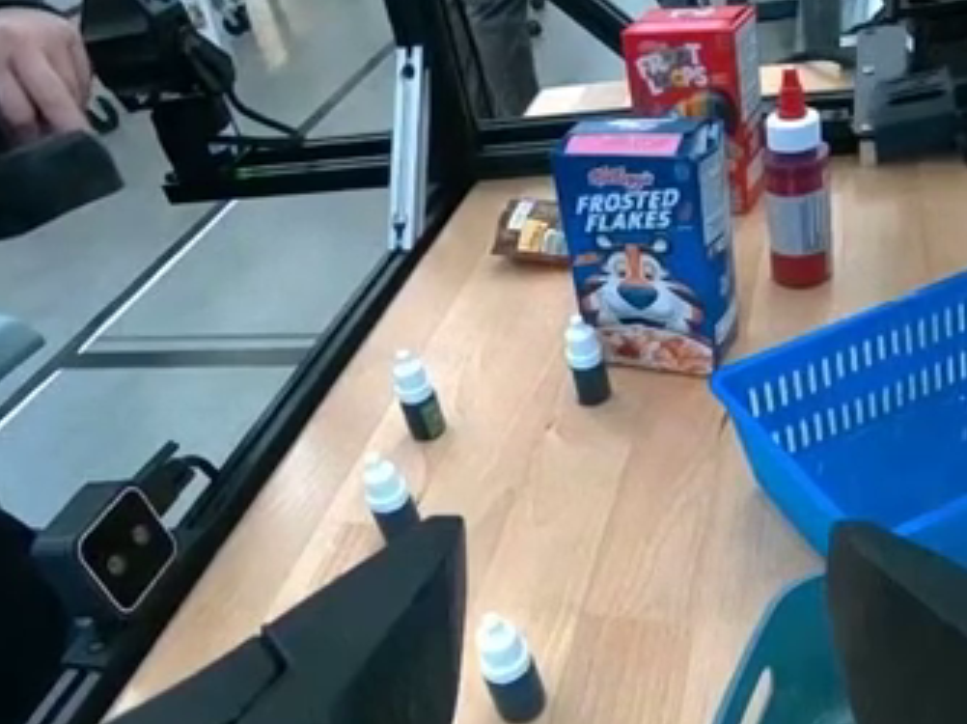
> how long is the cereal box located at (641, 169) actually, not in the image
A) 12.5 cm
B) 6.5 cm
A) 12.5 cm
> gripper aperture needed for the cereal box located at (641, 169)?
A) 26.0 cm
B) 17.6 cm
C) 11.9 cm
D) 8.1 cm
D) 8.1 cm
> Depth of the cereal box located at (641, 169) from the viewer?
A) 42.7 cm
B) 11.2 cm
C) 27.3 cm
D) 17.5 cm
A) 42.7 cm
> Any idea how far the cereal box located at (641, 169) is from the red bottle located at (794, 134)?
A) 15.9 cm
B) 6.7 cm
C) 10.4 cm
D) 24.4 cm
C) 10.4 cm
